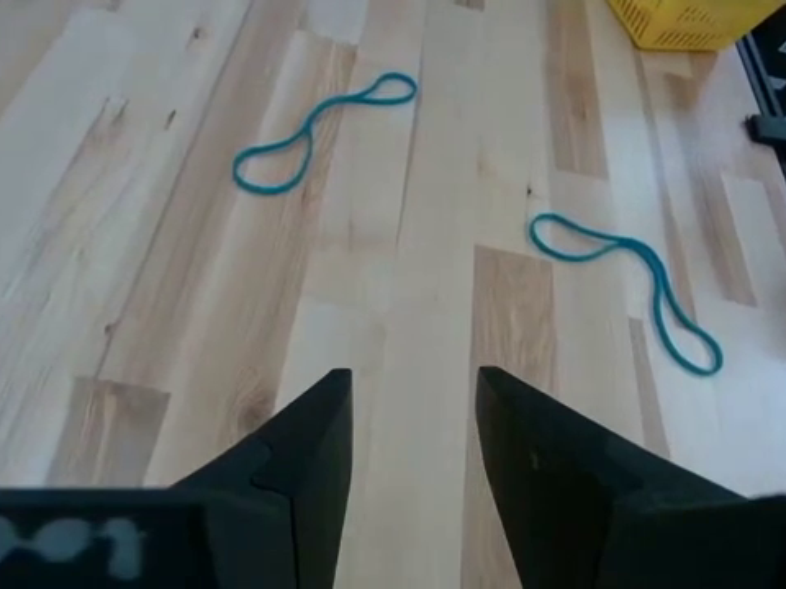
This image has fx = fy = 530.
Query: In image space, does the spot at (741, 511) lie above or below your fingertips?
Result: below
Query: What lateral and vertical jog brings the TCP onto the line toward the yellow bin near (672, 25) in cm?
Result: 21.8 cm right, 11.6 cm up
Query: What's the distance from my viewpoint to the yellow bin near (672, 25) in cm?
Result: approximately 40.2 cm
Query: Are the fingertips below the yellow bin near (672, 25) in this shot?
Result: yes
